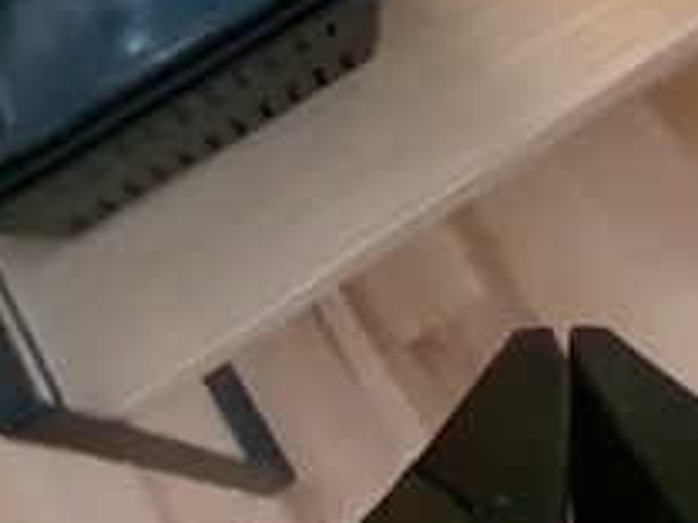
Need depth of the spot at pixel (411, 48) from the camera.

0.261 m.

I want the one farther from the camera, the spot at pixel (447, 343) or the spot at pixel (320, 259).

The spot at pixel (447, 343).

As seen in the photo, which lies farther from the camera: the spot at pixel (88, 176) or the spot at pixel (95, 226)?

The spot at pixel (95, 226).

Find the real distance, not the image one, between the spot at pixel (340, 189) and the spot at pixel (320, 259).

0.017 m.

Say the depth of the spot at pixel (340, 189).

0.255 m.

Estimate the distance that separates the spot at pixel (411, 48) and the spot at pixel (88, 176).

0.082 m.

